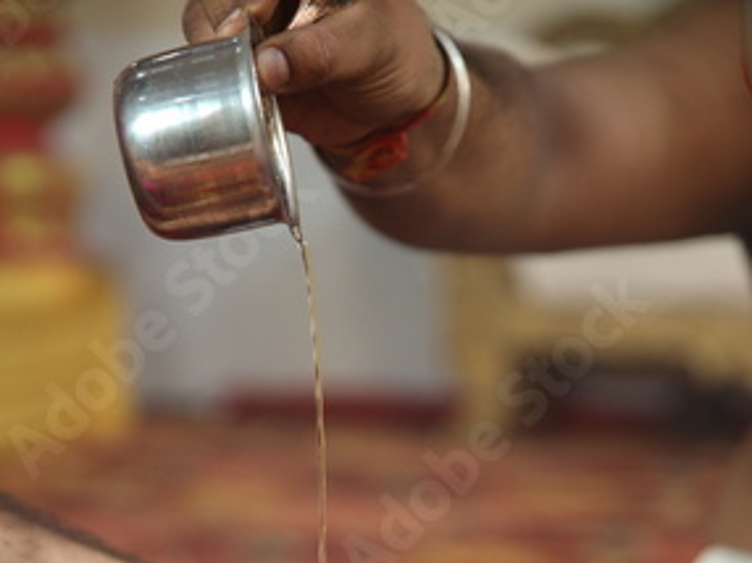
For the stainless steel bowl located at [203, 140], the width is seven centimetres.
